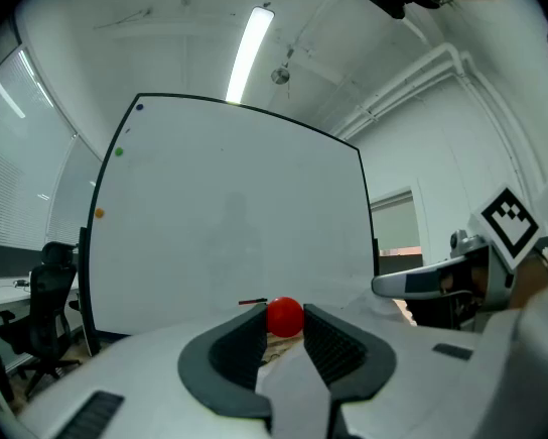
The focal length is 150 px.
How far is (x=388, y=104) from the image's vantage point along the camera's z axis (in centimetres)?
135.3

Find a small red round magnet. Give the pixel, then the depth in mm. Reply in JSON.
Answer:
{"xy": [284, 318], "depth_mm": 92}

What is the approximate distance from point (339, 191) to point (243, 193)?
46.2 cm

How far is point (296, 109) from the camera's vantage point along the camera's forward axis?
7.635 feet

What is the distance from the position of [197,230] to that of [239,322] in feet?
1.370

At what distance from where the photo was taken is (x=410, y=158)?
53.69 inches

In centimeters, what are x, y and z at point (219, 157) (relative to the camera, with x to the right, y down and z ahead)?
(-19.1, -21.5, 50.2)

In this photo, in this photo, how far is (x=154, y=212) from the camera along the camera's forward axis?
392 mm

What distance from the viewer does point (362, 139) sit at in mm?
2086

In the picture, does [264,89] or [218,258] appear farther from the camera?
[264,89]

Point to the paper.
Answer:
[299, 407]

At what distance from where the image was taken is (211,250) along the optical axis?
43.2cm

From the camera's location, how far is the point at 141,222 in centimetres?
37.1

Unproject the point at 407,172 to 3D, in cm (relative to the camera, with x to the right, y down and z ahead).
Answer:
(157.2, -59.4, 140.7)

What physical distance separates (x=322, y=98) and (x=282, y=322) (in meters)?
2.961

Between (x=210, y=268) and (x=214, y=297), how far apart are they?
8.5 cm

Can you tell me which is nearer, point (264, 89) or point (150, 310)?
point (150, 310)

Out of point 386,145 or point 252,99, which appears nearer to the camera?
point 386,145

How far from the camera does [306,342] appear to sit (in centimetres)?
8.4
